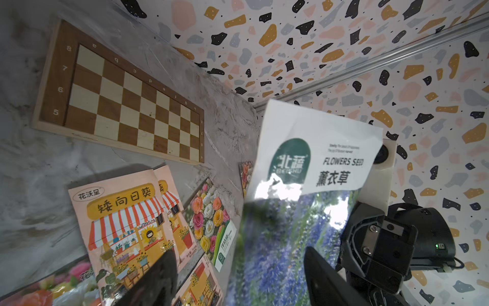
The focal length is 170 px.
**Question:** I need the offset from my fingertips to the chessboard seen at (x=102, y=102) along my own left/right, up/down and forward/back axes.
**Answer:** left by 17.9 cm, then up by 4.9 cm, then forward by 16.7 cm

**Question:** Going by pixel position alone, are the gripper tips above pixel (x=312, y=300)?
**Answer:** yes

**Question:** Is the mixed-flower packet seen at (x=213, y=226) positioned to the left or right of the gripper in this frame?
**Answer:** left

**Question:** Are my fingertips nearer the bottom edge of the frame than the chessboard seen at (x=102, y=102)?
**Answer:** yes

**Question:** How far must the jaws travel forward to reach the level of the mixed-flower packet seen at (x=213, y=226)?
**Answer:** 22.9 cm

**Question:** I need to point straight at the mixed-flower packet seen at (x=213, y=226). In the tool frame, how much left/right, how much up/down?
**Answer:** left by 6.7 cm, then down by 22.4 cm

